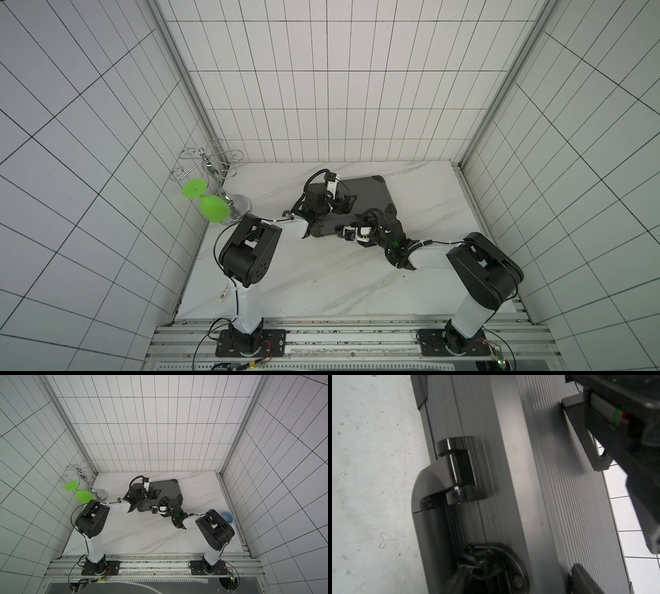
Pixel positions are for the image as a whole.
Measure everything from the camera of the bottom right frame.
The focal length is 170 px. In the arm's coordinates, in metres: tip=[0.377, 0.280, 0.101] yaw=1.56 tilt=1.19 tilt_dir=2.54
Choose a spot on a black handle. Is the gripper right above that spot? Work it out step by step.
Black handle: pixel (454, 467)
Going straight down, the gripper lands at: (529, 576)
Error right in the picture ≈ -0.045 m
Error up in the picture ≈ 0.052 m
Picture right, in the arm's axes = (cos(yaw), sin(yaw)) = (cos(1.56), sin(1.56)) = (0.011, 1.000)
Picture up, in the arm's axes = (-sin(yaw), cos(yaw)) = (-1.000, 0.011)
Move = error right * picture right + error up * picture up = -0.045 * (0.011, 1.000) + 0.052 * (-1.000, 0.011) = (-0.052, -0.044) m
Goal = tip + move = (0.377, 0.280) + (-0.052, -0.044) = (0.325, 0.236) m
Distance to move = sqrt((-0.052)^2 + (-0.044)^2) = 0.068 m
Lined up (within 0.02 m)? 0.068 >= 0.02, so no
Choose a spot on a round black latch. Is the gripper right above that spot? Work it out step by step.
Round black latch: pixel (496, 575)
Going straight down, the gripper lands at: (529, 576)
Error right in the picture ≈ -0.020 m
Error up in the picture ≈ 0.001 m
Picture right, in the arm's axes = (cos(yaw), sin(yaw)) = (cos(1.56), sin(1.56)) = (0.011, 1.000)
Picture up, in the arm's axes = (-sin(yaw), cos(yaw)) = (-1.000, 0.011)
Move = error right * picture right + error up * picture up = -0.020 * (0.011, 1.000) + 0.001 * (-1.000, 0.011) = (-0.001, -0.020) m
Goal = tip + move = (0.377, 0.280) + (-0.001, -0.020) = (0.376, 0.260) m
Distance to move = sqrt((-0.001)^2 + (-0.020)^2) = 0.02002 m
Lined up (within 0.02 m)? 0.02002 >= 0.02, so no
